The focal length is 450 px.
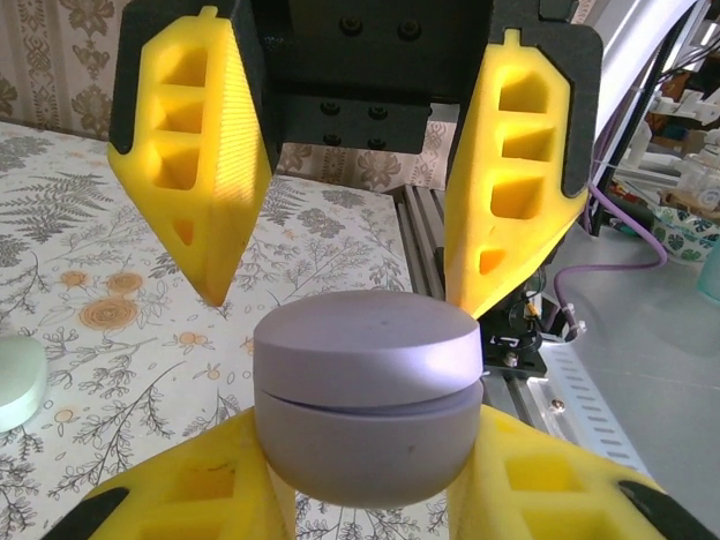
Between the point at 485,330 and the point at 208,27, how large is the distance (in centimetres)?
35.0

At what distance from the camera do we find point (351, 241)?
1.717 ft

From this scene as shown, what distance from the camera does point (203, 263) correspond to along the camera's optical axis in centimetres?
9.8

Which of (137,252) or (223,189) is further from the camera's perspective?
(137,252)

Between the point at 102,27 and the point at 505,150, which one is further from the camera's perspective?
the point at 102,27

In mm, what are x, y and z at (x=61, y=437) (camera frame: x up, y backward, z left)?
(-96, -255, 170)

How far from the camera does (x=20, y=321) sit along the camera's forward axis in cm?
32.1

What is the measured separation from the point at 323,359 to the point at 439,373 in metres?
0.017

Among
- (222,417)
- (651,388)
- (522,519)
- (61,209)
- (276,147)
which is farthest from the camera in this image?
(61,209)

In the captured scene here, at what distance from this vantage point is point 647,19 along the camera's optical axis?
12.89 inches

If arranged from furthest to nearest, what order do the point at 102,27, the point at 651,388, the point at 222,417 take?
the point at 102,27 → the point at 651,388 → the point at 222,417

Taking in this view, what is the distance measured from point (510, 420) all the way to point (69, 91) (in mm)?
765

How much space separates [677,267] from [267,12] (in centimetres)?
75.0

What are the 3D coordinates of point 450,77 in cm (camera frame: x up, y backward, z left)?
(5.7, -13.3, -2.7)

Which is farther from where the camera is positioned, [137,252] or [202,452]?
[137,252]

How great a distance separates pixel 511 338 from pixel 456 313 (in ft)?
1.137

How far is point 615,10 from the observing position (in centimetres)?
33.1

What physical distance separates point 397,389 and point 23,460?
27.2 centimetres

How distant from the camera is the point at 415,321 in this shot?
0.242 feet

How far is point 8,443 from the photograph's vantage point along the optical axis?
0.809ft

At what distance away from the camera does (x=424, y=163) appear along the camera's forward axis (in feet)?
2.311

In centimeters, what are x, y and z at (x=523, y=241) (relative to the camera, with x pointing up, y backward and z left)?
(0.6, -9.5, -3.5)

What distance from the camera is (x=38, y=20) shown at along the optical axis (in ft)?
1.939
